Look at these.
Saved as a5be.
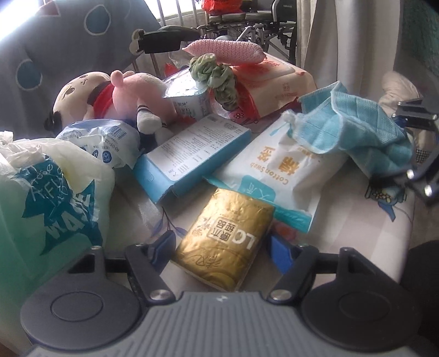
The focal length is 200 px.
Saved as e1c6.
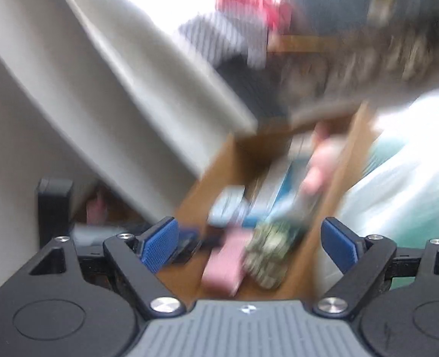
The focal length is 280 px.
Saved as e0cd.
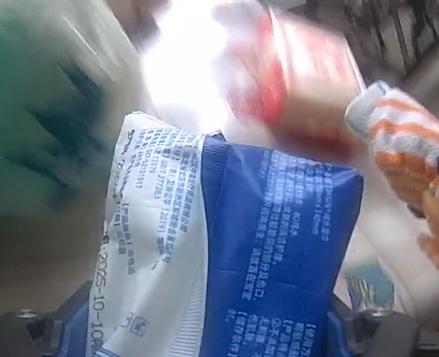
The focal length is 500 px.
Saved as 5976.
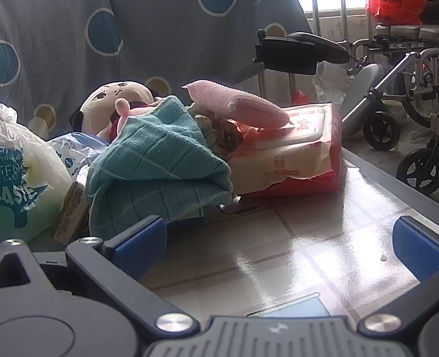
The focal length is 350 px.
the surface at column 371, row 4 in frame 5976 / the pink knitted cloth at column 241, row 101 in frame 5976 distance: 111.3 cm.
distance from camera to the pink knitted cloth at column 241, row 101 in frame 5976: 38.4 cm.
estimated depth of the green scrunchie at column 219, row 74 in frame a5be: 22.9 cm.
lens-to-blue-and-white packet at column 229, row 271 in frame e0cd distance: 10.6 cm.
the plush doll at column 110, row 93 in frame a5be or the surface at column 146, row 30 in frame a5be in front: The plush doll at column 110, row 93 in frame a5be.
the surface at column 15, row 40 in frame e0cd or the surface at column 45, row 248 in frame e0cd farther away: The surface at column 45, row 248 in frame e0cd.
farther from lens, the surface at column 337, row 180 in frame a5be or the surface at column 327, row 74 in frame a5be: The surface at column 327, row 74 in frame a5be.
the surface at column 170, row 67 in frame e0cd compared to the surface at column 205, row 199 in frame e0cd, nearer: The surface at column 205, row 199 in frame e0cd.
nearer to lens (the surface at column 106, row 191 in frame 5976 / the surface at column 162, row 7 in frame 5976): The surface at column 106, row 191 in frame 5976.
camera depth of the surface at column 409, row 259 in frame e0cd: 44.4 cm.
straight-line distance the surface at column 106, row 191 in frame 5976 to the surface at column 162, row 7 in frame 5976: 136.2 cm.
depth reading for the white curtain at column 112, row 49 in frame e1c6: 76.6 cm.
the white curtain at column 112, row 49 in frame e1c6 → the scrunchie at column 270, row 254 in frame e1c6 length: 74.4 cm.
